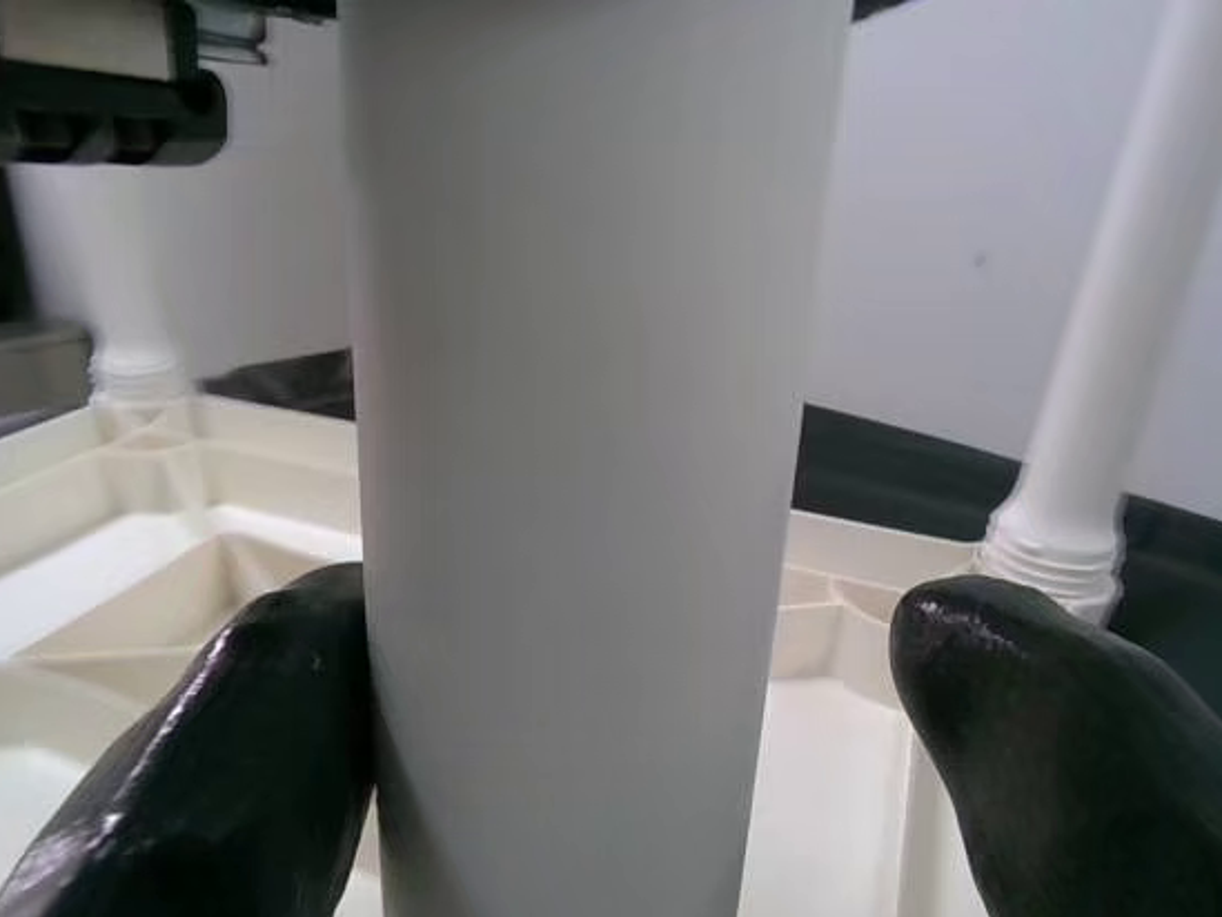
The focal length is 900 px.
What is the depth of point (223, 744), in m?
0.063
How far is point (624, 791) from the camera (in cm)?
7.3
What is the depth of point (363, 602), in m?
0.081
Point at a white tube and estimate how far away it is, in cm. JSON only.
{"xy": [590, 176], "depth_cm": 6.0}
